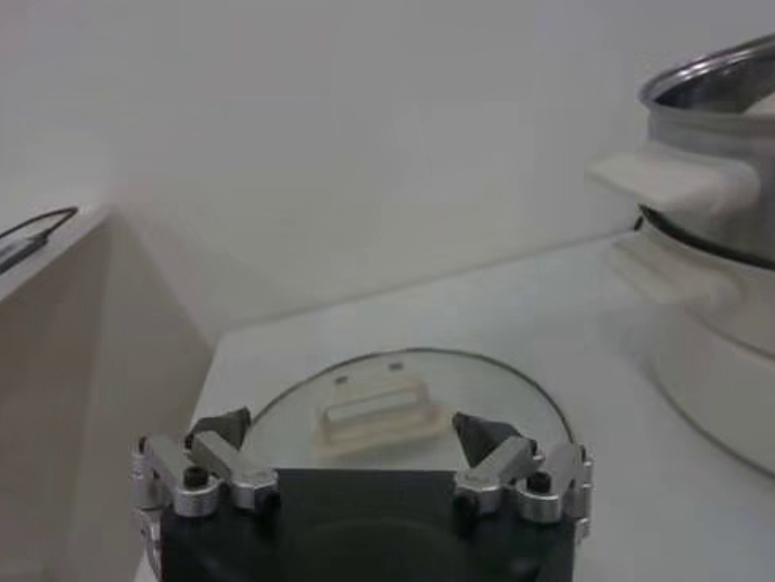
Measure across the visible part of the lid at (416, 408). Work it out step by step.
Actual span ≈ 25.7 cm
Edges: (268, 406), (561, 411)
Span in pixels = sqrt((561 - 268)^2 + (411 - 406)^2) = 293 px
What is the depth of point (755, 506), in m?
0.300
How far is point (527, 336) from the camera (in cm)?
50.0
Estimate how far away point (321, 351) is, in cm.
57.3
